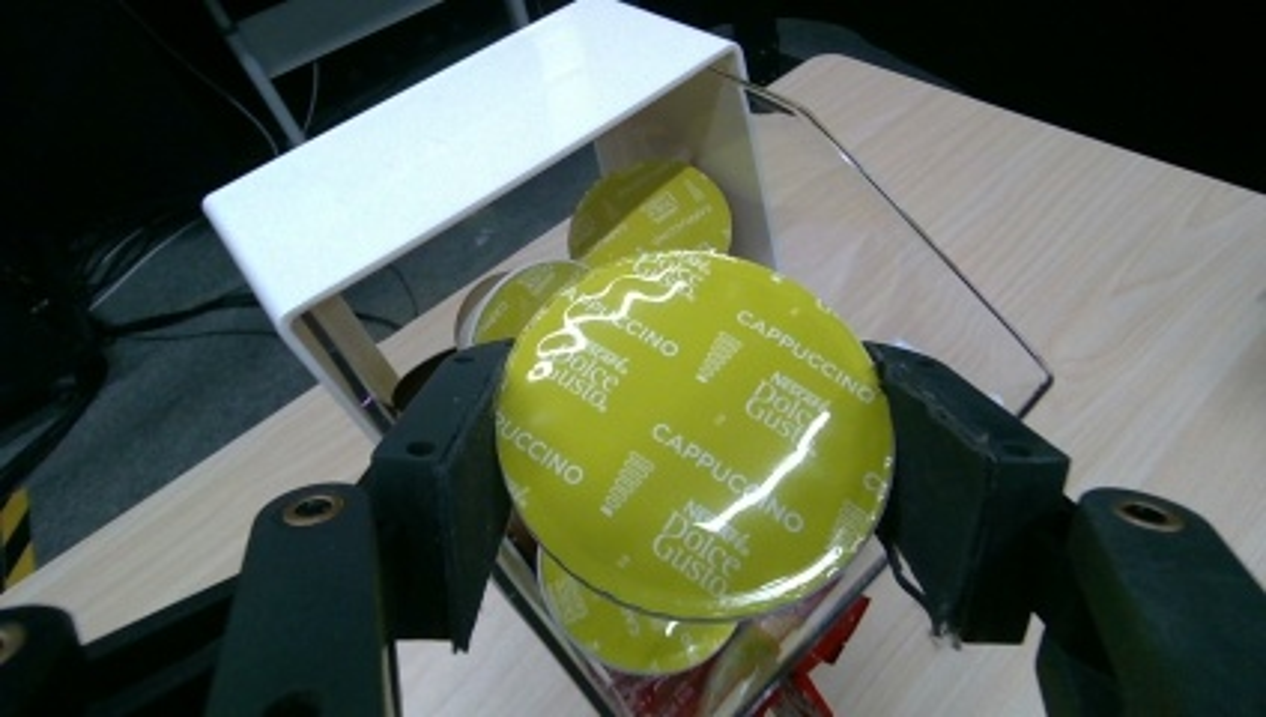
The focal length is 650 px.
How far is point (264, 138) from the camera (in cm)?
188.9
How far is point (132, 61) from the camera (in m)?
1.546
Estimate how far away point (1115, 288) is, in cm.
40.3
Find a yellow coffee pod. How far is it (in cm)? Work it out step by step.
Position in the image: (697, 425)
Opposite edges: (497, 436), (891, 436)
Size in pixels = 891 − 497 = 394 px
Actual size ≈ 5.2 cm
Distance = focal length × actual size ÷ size in pixels = 650 × 5.2 ÷ 394 = 8.6 cm
